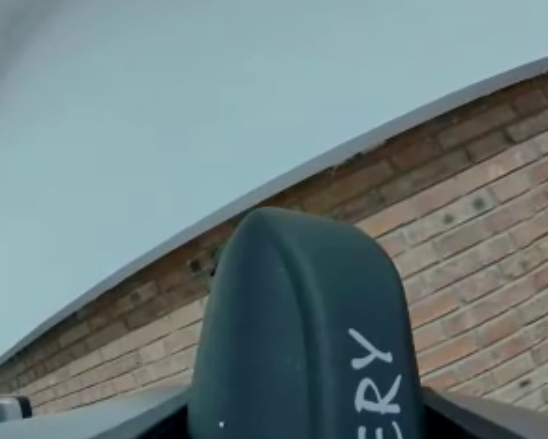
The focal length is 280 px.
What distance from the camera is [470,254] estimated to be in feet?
1.85

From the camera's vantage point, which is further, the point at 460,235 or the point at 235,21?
the point at 235,21

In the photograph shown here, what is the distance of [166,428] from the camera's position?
6.4cm

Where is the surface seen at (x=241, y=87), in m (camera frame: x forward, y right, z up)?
(0.644, -0.079, 0.307)

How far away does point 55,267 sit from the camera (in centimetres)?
77.7

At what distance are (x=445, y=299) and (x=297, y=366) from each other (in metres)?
0.65

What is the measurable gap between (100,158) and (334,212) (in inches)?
26.12

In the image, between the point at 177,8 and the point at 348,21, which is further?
the point at 177,8

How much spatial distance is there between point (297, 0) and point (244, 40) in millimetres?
168

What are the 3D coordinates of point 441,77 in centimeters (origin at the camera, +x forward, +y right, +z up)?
(51.0, 33.9, 30.6)

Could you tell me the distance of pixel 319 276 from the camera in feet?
0.27

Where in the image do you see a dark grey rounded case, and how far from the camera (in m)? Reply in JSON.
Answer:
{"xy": [304, 393], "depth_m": 0.059}

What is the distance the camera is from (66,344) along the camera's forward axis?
0.93 meters

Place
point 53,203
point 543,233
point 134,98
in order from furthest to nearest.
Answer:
point 53,203, point 134,98, point 543,233

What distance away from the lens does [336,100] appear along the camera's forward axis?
570 millimetres

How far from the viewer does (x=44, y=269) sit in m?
0.80

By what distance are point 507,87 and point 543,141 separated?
171mm

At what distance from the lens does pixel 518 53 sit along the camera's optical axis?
0.46 meters
